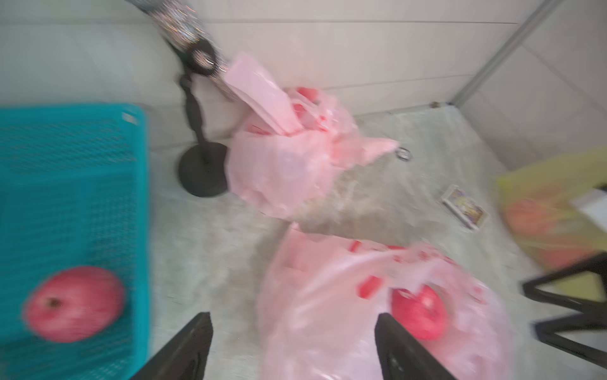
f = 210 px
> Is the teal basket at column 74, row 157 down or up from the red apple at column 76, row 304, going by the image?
Up.
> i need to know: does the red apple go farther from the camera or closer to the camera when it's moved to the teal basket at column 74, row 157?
Farther.
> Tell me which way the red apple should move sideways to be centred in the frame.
Right.
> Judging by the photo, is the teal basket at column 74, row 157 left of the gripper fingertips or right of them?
Left.
